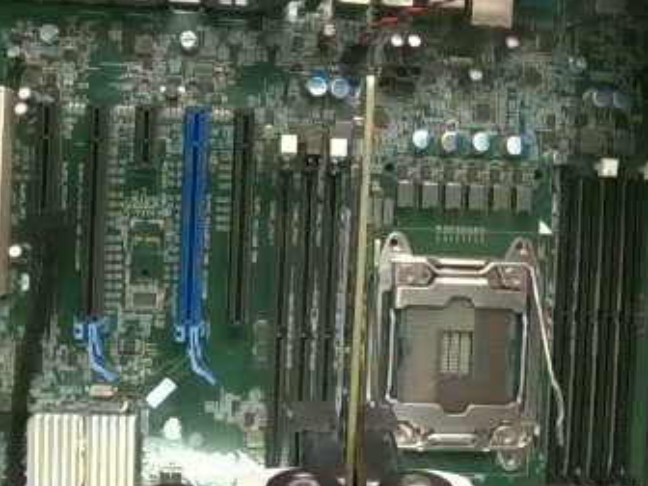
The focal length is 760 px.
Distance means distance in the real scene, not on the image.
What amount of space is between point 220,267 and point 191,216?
26 mm

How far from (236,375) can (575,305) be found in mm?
153

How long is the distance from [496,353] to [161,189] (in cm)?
16.3

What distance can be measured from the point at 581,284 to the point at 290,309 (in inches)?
5.07

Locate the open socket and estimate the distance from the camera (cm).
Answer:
[454, 350], 33.8 cm

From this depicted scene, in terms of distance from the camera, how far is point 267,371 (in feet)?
1.090

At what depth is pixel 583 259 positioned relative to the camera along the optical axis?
0.339m

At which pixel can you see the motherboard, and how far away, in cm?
(141, 301), 32.5 cm

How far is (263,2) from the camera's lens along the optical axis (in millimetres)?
308

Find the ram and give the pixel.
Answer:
[361, 280]

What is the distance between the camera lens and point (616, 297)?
344 millimetres

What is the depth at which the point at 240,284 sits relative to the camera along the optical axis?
326 mm

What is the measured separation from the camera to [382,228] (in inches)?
13.10

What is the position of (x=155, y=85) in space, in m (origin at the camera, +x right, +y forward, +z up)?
(-0.072, 0.319, 0.067)

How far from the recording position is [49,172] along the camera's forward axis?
0.312 meters

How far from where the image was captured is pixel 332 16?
0.323 meters

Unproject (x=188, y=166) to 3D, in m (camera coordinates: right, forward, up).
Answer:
(-0.056, 0.313, 0.032)
